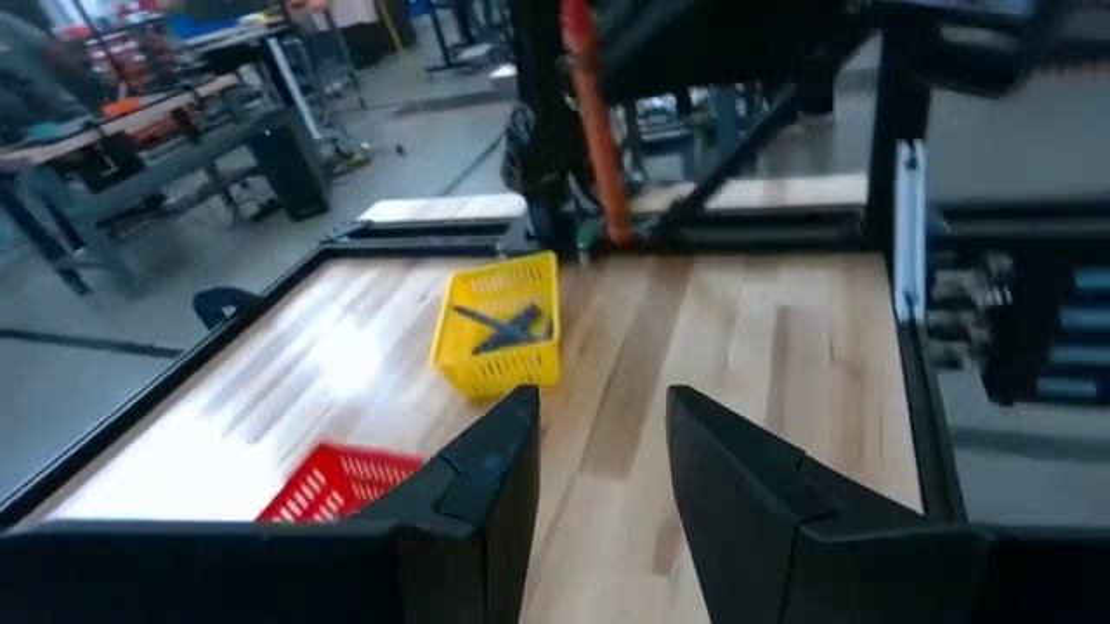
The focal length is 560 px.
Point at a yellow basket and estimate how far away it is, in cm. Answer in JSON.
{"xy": [495, 288], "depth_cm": 58.9}
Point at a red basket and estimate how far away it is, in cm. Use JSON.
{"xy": [344, 475], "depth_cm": 42.8}
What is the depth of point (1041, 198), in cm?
53.0
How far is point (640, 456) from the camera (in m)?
0.419
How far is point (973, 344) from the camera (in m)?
0.578
